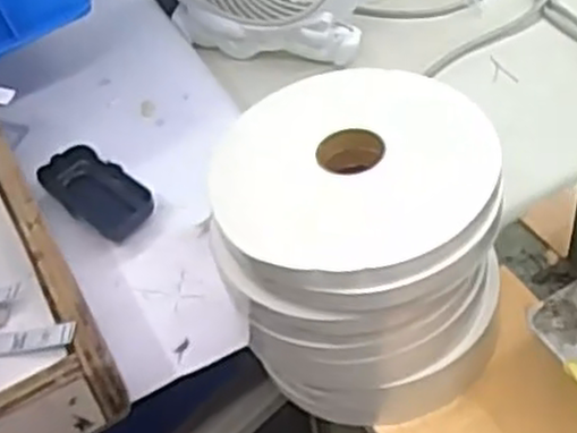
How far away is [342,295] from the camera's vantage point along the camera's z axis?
0.446 m

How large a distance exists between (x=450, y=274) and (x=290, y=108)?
140 millimetres

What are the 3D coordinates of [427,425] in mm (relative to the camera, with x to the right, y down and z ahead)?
(89, 132, 546)

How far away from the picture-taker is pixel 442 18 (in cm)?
92.3

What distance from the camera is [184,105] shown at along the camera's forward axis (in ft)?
2.593

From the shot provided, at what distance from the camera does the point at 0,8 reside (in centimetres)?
71.2

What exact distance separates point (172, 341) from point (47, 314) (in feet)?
0.291

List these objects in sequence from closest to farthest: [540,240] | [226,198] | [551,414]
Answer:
[226,198] → [551,414] → [540,240]

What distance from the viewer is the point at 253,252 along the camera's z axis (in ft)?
1.491

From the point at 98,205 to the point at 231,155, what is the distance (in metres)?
0.260

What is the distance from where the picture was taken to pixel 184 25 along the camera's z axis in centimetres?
91.0

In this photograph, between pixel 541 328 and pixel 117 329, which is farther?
pixel 117 329

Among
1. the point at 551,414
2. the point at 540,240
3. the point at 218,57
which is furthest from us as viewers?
the point at 218,57

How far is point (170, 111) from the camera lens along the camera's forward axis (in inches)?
30.90

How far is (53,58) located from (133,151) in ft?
0.607

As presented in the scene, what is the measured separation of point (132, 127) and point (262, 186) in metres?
0.327

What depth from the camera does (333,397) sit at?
549 mm

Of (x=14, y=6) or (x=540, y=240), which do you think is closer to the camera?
(x=540, y=240)

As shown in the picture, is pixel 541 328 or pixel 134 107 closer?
pixel 541 328

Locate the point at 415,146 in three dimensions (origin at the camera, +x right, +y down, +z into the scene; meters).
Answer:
(0.073, -0.040, 0.482)

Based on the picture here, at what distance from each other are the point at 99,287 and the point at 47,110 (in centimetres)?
22.4

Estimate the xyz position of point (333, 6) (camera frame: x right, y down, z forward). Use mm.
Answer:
(45, -211, 839)

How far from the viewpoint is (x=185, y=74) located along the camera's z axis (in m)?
0.821
